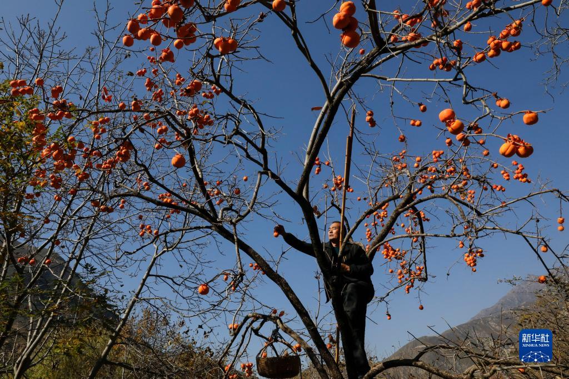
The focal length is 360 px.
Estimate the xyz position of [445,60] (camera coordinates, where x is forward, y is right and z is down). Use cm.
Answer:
(251, 112, -90)

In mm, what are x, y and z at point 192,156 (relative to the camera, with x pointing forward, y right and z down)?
(4832, -1231, -439)

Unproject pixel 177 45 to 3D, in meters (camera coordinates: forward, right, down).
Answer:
(2.85, -0.84, -1.13)

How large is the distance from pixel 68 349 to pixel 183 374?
1.49 meters

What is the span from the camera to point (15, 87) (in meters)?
4.98

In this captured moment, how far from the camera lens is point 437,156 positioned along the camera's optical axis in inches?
256

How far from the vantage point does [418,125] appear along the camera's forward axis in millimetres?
5277

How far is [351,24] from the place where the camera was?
250 centimetres

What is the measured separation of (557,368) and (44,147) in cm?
638

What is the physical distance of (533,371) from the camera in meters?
3.53

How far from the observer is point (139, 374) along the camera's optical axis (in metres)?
5.70

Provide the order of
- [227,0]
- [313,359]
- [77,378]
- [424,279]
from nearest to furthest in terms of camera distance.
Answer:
[227,0]
[313,359]
[424,279]
[77,378]

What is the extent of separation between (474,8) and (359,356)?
3461 millimetres

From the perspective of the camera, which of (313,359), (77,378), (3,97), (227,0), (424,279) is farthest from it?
(77,378)

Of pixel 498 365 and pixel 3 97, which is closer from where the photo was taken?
pixel 498 365

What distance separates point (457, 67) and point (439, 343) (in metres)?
2.69

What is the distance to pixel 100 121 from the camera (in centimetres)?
474

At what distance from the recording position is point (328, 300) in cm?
425

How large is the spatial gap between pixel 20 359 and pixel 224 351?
371cm

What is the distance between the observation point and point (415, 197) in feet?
19.9

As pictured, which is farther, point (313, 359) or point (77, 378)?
point (77, 378)

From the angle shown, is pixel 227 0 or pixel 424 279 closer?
pixel 227 0

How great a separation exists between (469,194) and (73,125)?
6.92 meters
